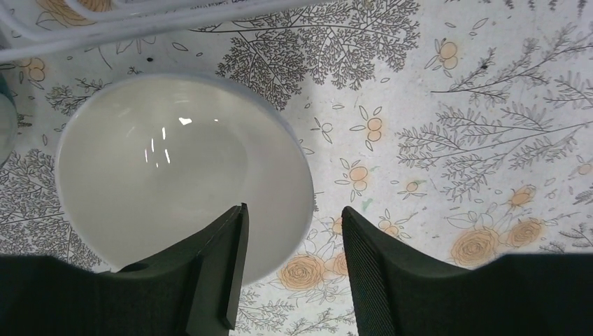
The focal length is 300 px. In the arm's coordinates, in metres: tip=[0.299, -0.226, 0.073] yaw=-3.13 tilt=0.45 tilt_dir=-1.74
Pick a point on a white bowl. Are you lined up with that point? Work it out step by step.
White bowl: pixel (175, 189)
Spot straight below the gripper: (291, 194)
Offset right in the image: about -0.072 m
Offset up in the image: about -0.010 m
Image right, in the arm's axes = (cos(yaw), sin(yaw)) = (cos(-3.13), sin(-3.13)) = (-1.000, -0.012)
Image up, in the arm's axes = (-sin(yaw), cos(yaw)) = (0.012, -1.000)
Move = offset right * image right + offset up * image up = -0.072 * (-1.000, -0.012) + (-0.010) * (0.012, -1.000) = (0.072, 0.011) m
Target = tip + move = (0.299, -0.226) + (0.072, 0.011) = (0.371, -0.215) m
Distance to move = sqrt(0.072^2 + 0.011^2) = 0.073 m
Lined up (within 0.02 m)? 0.073 >= 0.02, so no
